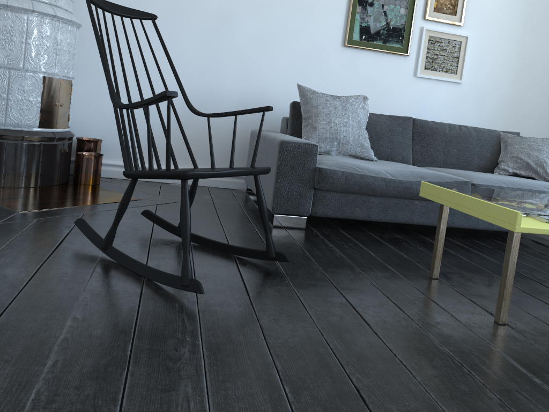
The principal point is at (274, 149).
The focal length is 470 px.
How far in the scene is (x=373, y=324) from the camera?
4.82ft

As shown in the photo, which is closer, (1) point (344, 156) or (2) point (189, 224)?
(2) point (189, 224)

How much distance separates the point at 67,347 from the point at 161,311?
296 mm

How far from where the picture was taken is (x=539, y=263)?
253 cm

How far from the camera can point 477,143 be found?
3.60 metres

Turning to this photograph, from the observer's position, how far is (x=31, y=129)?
9.08 ft

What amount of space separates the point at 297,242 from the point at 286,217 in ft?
0.94

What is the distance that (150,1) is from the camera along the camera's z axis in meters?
3.42

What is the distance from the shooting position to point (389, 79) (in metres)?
3.85

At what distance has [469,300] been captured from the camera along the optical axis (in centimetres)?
180

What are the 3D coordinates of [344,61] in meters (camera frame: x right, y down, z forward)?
(0.56, -0.70, 3.76)

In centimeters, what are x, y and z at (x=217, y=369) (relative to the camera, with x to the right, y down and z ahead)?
(-13, 51, 110)

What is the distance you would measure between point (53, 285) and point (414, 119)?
9.16ft

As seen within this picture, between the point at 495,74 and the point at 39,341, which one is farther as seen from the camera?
the point at 495,74

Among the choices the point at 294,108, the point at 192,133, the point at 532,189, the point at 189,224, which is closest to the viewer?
the point at 189,224

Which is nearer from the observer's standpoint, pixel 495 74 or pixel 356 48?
pixel 356 48

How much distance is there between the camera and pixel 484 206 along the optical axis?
5.38 feet

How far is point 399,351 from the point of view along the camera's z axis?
131 centimetres

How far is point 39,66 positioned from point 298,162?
5.30 ft

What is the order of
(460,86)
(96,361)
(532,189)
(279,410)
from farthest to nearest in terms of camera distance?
(460,86) → (532,189) → (96,361) → (279,410)

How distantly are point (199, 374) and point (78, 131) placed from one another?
8.92 feet

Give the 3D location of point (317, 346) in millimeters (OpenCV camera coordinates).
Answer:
(115, 533, 1278)

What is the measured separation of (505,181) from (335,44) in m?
1.62
